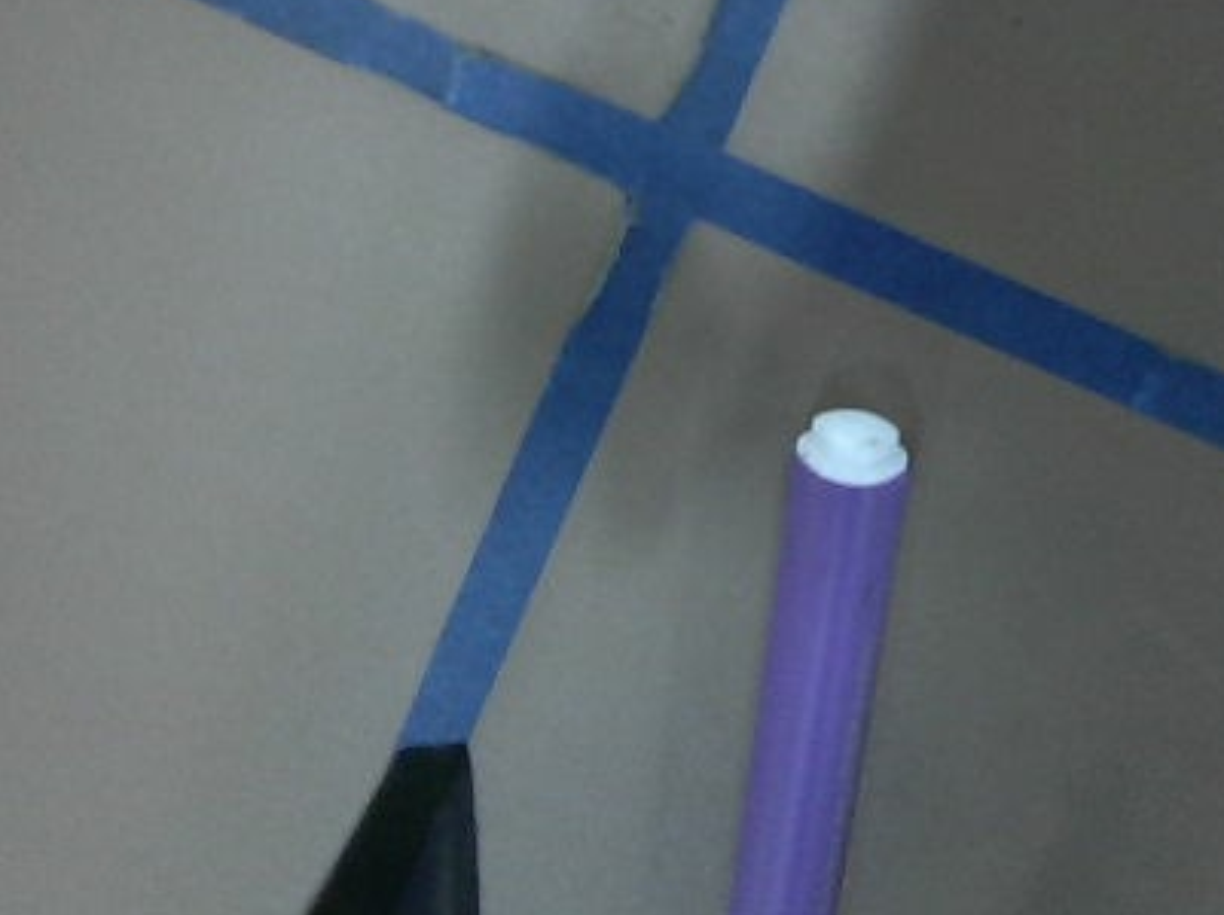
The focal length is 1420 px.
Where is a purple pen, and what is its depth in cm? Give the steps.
Pixel: (850, 471)
Edge pixels: (760, 694), (869, 709)
Size in pixels = sqrt((869 - 760)^2 + (709 - 694)^2) = 110 px
Actual size ≈ 1.5 cm
Depth = focal length * actual size / size in pixels = 1420 * 1.5 / 110 = 19.4 cm
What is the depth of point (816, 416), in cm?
19.7
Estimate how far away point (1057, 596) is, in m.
0.202
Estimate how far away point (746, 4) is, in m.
0.183
